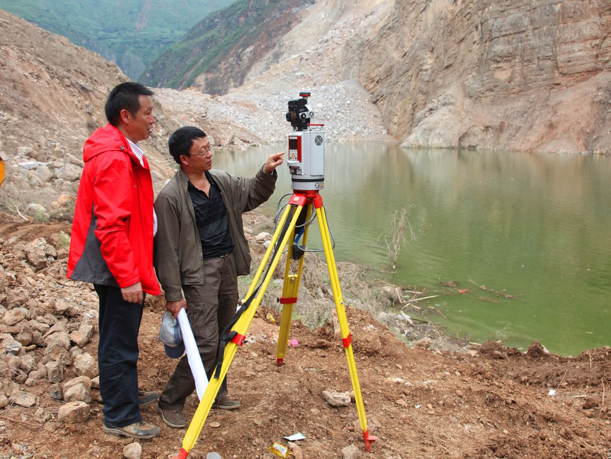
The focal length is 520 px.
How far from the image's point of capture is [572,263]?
907cm

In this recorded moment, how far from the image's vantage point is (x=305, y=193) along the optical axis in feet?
8.52

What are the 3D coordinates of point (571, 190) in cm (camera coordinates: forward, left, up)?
(1542, -795, 116)

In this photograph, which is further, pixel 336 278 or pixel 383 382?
pixel 383 382

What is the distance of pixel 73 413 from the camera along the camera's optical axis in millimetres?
2364

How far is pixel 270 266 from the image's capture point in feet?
7.77

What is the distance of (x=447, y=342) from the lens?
604 cm

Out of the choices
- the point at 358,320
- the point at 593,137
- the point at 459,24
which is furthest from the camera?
the point at 459,24

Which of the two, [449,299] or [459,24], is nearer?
[449,299]

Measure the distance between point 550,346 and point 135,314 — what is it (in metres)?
5.44

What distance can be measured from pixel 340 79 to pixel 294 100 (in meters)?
48.1

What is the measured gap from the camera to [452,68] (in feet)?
114

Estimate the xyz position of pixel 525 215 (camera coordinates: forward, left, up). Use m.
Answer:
(12.40, -5.30, 0.33)

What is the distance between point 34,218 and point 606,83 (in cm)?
3027

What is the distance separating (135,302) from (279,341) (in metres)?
1.16

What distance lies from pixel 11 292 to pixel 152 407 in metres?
1.45

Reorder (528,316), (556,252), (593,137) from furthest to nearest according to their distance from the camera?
(593,137) → (556,252) → (528,316)

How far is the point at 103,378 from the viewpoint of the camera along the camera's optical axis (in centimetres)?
236

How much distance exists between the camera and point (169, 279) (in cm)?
246

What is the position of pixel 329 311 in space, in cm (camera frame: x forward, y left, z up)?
(500, -24, -79)

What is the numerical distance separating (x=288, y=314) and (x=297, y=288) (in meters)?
0.19

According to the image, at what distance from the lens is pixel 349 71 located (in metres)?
48.3

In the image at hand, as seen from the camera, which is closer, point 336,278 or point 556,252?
point 336,278
